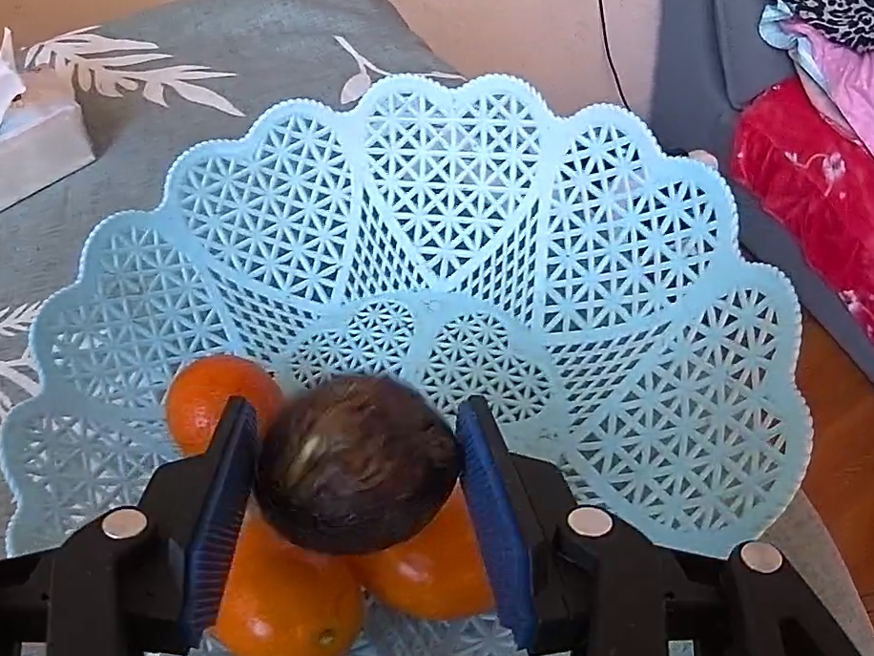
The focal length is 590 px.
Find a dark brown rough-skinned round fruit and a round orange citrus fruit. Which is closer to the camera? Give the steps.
Dark brown rough-skinned round fruit: pixel (360, 460), depth: about 10.1 cm
Round orange citrus fruit: pixel (206, 383), depth: about 15.9 cm
Depths: 10.1 < 15.9
Closer: dark brown rough-skinned round fruit
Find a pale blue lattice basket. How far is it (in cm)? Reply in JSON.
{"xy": [466, 241], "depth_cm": 21.1}
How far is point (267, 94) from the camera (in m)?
0.364
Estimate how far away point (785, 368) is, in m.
0.105
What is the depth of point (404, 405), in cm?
11.0
